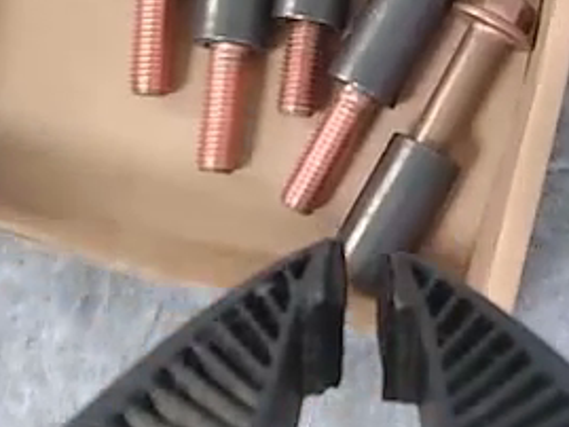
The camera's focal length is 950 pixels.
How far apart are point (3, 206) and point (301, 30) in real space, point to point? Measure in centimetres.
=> 8.4 cm.
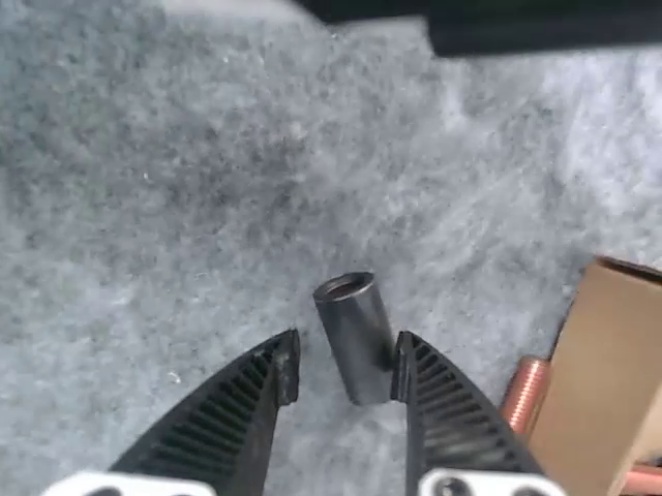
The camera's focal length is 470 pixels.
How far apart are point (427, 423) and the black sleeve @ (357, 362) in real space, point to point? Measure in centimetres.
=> 3.8 cm.
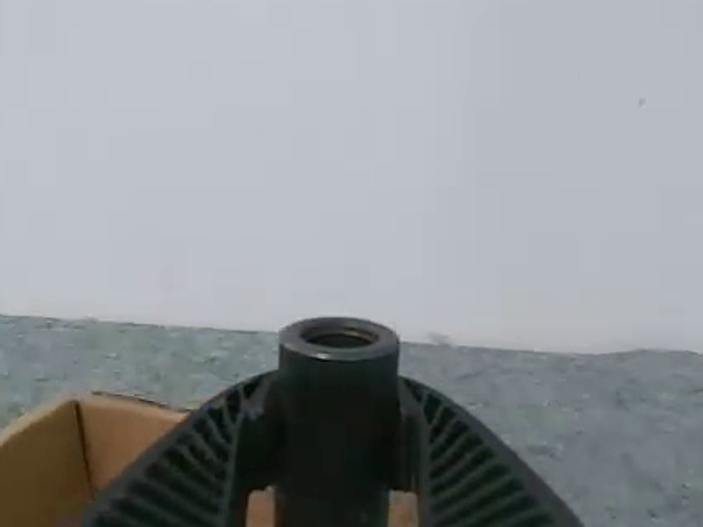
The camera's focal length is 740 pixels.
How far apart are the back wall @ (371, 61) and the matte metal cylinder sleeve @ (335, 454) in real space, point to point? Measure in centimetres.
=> 27.9 cm.
